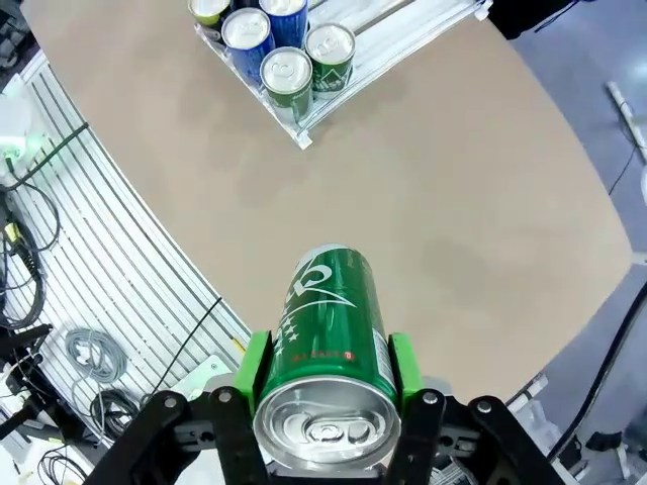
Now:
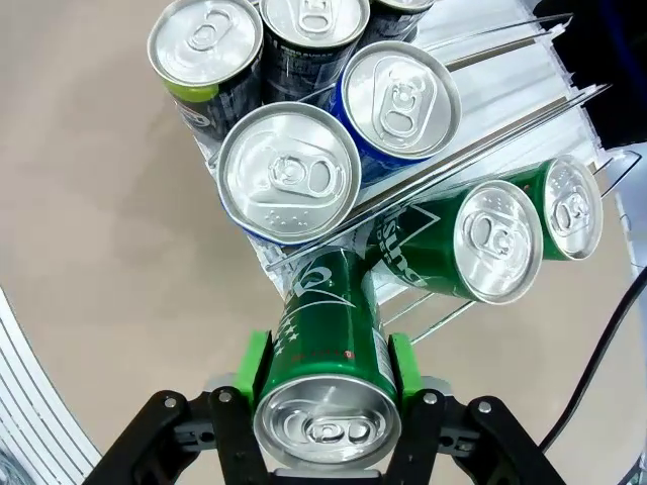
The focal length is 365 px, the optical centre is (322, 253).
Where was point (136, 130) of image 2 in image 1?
[184, 57]
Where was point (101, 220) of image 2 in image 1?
[172, 103]
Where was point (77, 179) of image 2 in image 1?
[155, 88]
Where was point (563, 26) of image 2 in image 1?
out of view
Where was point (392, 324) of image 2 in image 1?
[341, 122]
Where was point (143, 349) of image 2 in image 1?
[202, 164]
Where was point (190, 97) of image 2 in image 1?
[209, 21]
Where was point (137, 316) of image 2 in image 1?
[198, 146]
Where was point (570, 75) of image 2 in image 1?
out of view
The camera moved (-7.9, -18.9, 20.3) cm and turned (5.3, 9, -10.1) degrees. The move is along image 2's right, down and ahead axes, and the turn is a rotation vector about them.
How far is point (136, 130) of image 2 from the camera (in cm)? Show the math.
Same point in image 1: (184, 57)
Lens distortion: too large to triangulate
Depth ≈ 24.7 cm
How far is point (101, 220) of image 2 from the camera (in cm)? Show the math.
Same point in image 1: (172, 103)
Lens distortion: too large to triangulate
Depth ≈ 24.5 cm
